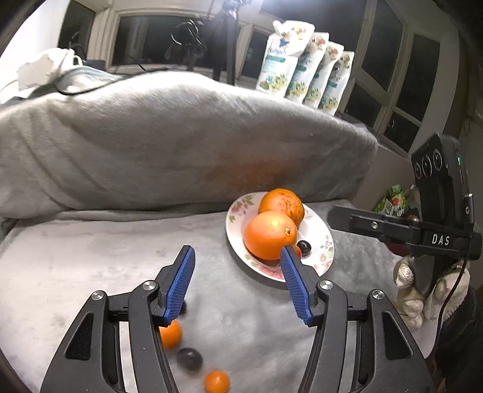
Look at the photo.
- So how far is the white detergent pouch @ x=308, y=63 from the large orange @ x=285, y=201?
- 37.6 cm
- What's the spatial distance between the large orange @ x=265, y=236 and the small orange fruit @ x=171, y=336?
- 15.0 cm
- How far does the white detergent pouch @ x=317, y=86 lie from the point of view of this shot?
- 40.4 cm
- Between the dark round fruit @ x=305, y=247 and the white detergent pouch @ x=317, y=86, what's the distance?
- 42.2 cm
